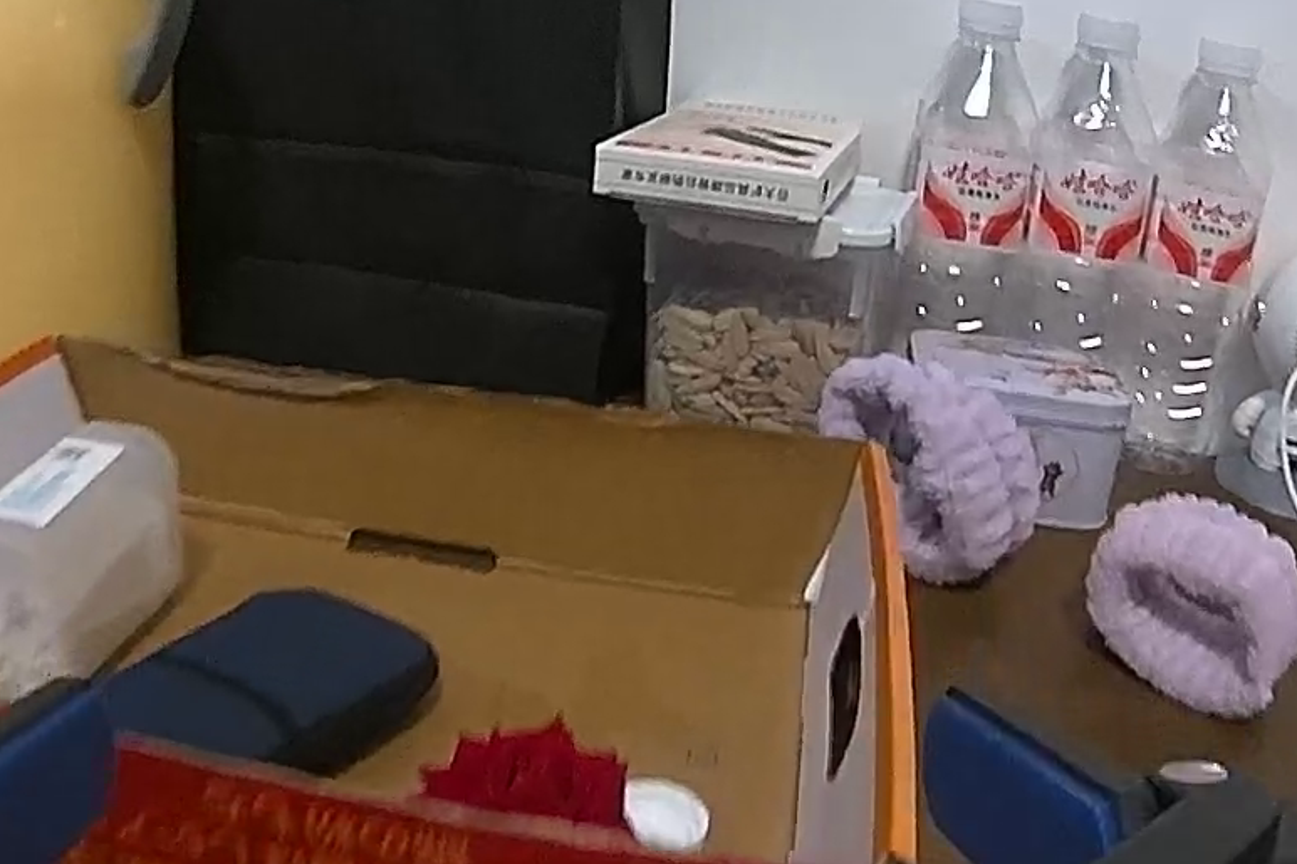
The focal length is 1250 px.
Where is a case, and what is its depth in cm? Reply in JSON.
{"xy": [270, 681], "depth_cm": 34.8}
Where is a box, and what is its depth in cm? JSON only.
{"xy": [891, 631], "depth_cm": 30.9}
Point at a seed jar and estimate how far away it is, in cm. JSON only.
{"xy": [749, 329], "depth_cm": 55.7}
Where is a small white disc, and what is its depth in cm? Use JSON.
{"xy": [668, 811], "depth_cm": 32.8}
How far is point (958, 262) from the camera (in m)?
0.593
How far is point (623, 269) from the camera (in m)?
0.587
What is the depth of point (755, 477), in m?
0.442
